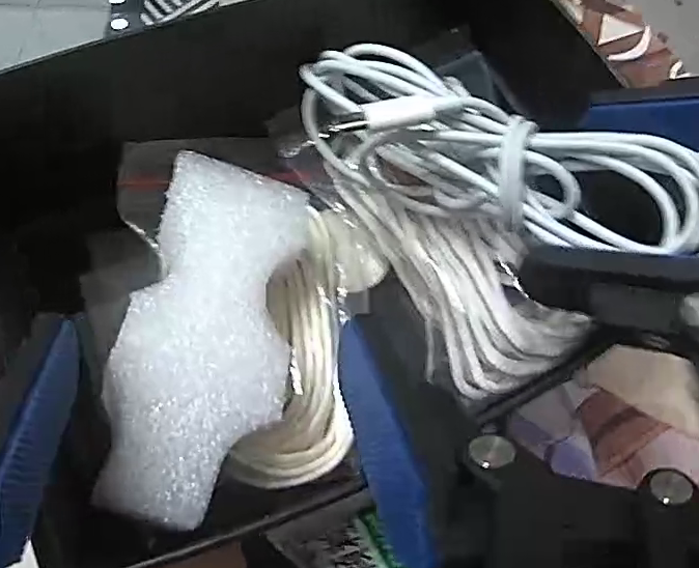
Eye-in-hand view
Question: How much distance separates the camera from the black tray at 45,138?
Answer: about 6.1 inches

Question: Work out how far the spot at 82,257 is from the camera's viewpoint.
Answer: about 7.1 inches

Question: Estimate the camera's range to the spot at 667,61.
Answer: about 11.0 inches

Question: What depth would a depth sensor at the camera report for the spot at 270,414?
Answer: about 5.4 inches

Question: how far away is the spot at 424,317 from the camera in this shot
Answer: about 6.8 inches

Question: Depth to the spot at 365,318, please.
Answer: about 4.8 inches

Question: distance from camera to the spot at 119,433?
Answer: about 4.8 inches

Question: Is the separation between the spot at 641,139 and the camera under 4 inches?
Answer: no

